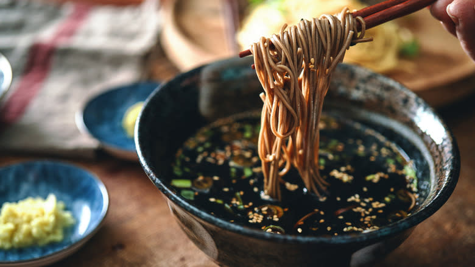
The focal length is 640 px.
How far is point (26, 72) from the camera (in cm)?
51.9
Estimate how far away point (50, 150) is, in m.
0.428
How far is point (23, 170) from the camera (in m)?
0.389
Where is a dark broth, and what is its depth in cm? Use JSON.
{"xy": [299, 211], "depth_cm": 32.3}
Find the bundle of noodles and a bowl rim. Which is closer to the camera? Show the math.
Bundle of noodles: at (298, 94), depth ≈ 30.5 cm
Bowl rim: at (309, 240), depth ≈ 26.2 cm
Compare the depths: 26.2 < 30.5
Closer to the camera: bowl rim
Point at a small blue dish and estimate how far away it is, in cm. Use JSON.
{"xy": [112, 117], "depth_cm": 45.9}
